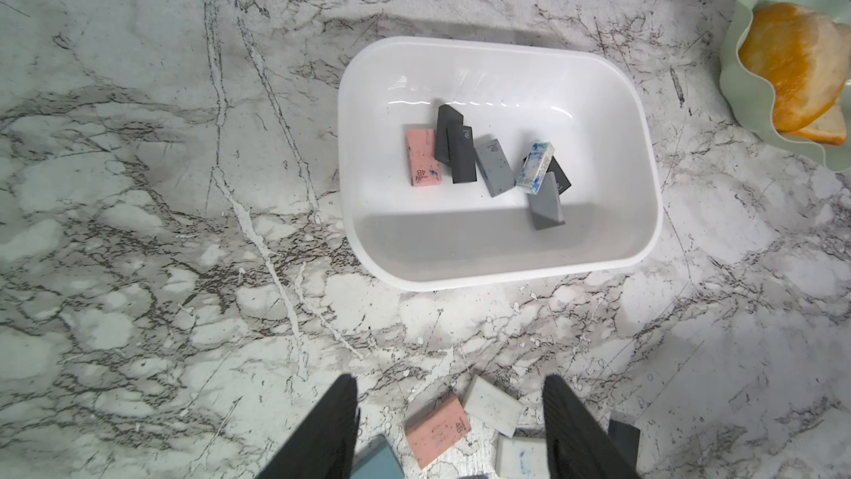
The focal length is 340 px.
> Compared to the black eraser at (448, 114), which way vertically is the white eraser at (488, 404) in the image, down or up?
Down
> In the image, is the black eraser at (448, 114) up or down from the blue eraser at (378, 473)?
Up
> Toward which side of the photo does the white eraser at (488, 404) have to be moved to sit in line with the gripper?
Left
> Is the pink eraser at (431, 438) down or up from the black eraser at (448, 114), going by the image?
Down
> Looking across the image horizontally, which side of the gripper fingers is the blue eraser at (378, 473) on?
Left
